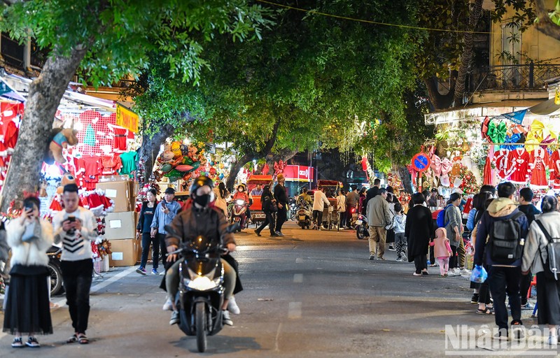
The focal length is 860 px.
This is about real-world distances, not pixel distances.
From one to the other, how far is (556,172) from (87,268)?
1198 cm

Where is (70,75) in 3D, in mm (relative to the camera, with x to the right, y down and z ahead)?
(-3299, -1625, 13562)

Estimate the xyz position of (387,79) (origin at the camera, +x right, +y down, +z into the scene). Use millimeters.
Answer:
(2802, -2601, 22469)

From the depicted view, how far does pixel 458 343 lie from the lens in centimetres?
1010

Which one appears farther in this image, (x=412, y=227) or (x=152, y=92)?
(x=152, y=92)

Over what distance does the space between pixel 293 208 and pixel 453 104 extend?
973 inches

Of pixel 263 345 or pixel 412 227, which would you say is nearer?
pixel 263 345

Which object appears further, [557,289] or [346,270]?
[346,270]

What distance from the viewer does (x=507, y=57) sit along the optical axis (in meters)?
29.5

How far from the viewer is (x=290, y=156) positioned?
5691cm

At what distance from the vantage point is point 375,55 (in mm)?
21453

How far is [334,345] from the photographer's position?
32.4 feet

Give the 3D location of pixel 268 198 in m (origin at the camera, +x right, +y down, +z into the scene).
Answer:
(-0.42, 0.72, 31.28)

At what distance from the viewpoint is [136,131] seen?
68.7ft

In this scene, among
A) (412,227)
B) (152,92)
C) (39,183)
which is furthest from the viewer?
(152,92)

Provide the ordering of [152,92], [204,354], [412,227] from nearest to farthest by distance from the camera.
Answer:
1. [204,354]
2. [412,227]
3. [152,92]

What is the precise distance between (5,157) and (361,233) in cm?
1862

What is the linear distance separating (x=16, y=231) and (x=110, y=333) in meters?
1.80

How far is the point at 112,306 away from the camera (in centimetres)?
1309

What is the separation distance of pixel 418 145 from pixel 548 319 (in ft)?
83.3

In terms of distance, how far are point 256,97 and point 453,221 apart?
6392mm

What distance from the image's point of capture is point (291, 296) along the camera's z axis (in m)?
14.2

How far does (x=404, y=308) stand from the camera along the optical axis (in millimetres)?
13156
